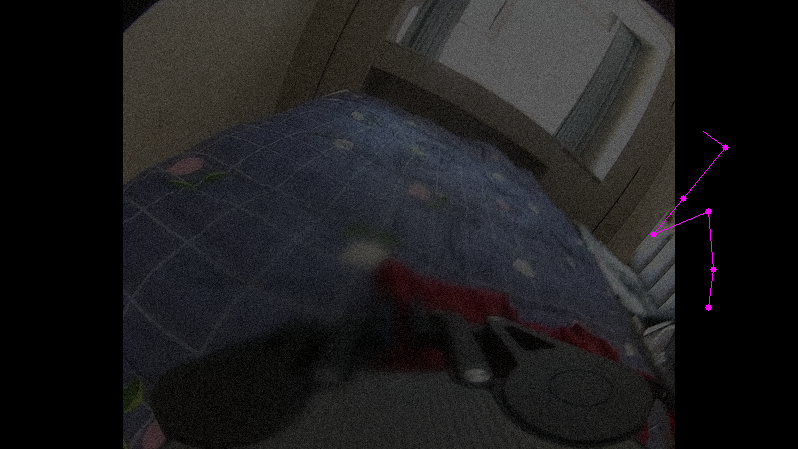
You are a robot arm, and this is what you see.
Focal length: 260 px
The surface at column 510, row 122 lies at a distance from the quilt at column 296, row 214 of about 63.4 inches.
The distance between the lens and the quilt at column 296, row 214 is 9.8 inches.
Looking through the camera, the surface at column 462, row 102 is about 55.5 inches away.
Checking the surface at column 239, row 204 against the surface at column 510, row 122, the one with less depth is the surface at column 239, row 204.
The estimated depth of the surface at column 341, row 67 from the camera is 52.0 inches.
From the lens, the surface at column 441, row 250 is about 12.9 inches away.
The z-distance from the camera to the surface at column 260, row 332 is 5.8 inches.
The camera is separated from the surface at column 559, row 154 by 58.4 inches.
